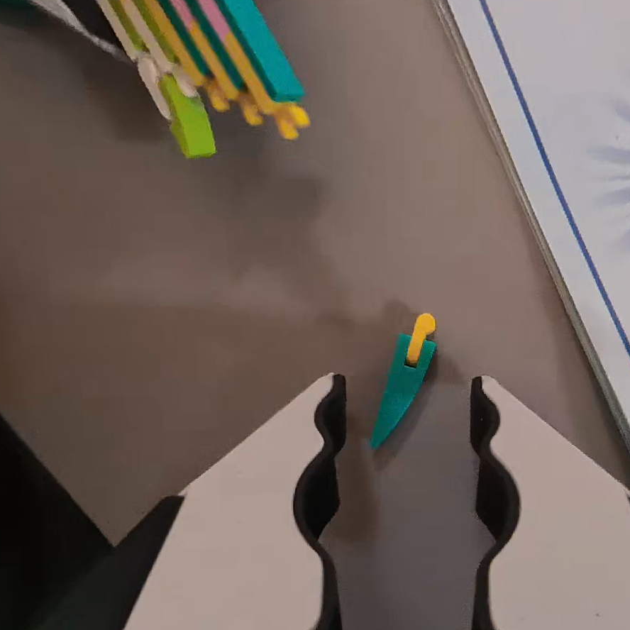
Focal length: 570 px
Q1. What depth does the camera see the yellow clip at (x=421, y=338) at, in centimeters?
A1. Approximately 15.2 cm.

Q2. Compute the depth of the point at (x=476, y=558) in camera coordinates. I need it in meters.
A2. Roughly 0.148 m.

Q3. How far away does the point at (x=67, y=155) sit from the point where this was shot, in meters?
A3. Maybe 0.193 m.

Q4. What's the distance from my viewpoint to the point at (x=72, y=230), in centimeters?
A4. Around 19.1 cm.

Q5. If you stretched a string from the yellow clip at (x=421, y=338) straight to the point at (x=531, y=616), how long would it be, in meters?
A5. Just about 0.094 m.

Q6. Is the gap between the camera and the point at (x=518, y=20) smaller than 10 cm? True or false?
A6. False

